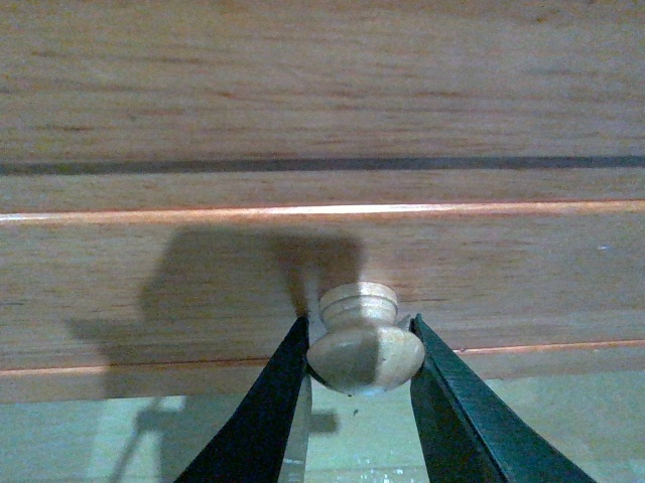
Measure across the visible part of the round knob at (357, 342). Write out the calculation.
Actual size ≈ 2.3 cm
Edge pixels: (330, 291), (384, 391)
Apparent size = sqrt((384 - 330)^2 + (391 - 291)^2) = 114 px
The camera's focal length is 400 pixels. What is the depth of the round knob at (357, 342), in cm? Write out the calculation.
Depth = focal length * actual size / apparent size = 400 * 2.3 / 114 = 8.1 cm
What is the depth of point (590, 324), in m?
0.117
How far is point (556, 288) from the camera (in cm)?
9.2
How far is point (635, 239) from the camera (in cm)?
7.8
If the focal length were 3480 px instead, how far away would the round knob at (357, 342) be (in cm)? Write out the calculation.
Depth = focal length * actual size / apparent size = 3480 * 2.3 / 114 = 70.2 cm
